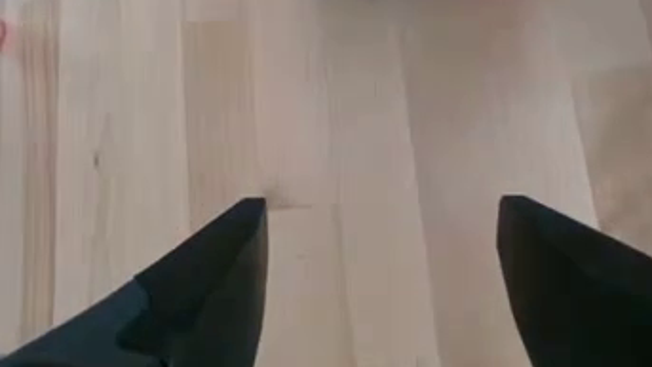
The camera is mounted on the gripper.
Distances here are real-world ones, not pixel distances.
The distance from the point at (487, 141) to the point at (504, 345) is 110 mm.
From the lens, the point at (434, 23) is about 369 mm away.
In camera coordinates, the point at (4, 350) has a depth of 403 mm.
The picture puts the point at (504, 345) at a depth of 336 mm.
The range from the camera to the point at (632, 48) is 341 mm.
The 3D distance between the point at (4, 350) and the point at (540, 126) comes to 358 mm.
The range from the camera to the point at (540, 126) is 347 mm.
